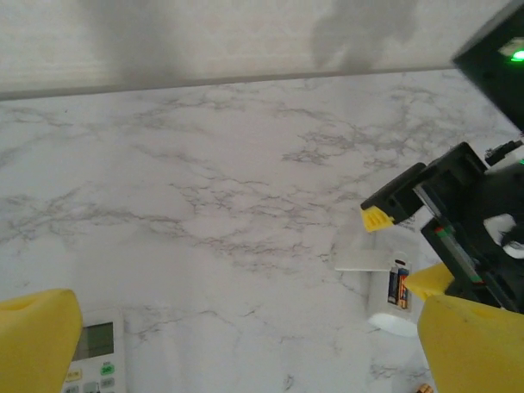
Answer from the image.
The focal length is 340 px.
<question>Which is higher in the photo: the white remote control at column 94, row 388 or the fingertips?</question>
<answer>In the photo, the fingertips appear higher than the white remote control at column 94, row 388.</answer>
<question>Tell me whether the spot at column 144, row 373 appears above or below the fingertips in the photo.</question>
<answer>In the photo, the spot at column 144, row 373 is below the fingertips.</answer>
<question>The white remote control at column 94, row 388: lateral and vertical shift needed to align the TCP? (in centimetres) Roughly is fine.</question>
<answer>The offset is 13 cm to the left and 19 cm down.</answer>
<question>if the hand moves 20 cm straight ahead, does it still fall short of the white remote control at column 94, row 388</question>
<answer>no</answer>
